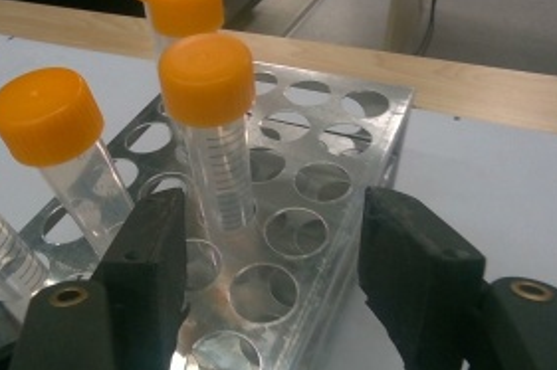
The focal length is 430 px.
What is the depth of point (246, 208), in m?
0.13
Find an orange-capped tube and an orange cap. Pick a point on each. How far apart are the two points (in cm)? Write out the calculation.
Orange-capped tube: at (207, 80), depth ≈ 9.3 cm
Orange cap: at (46, 117), depth ≈ 8.4 cm
Offset in the image plane ≈ 3.2 cm
Depth offset = 9.3 − 8.4 = 0.9 cm
Straight-line distance = √(offset in the image plane² + depth offset²) = √(3.2² + 0.9²) = 3.3 cm
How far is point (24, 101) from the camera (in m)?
0.09
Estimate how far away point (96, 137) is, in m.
0.09
